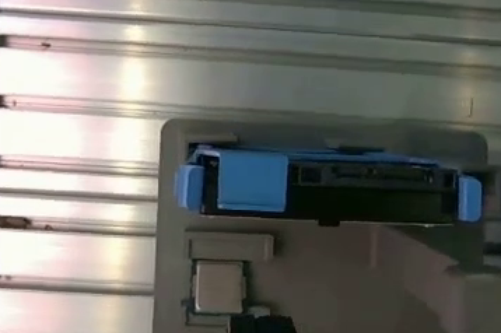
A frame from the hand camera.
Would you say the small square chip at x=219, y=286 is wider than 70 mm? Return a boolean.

false

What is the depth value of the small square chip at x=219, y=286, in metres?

0.353

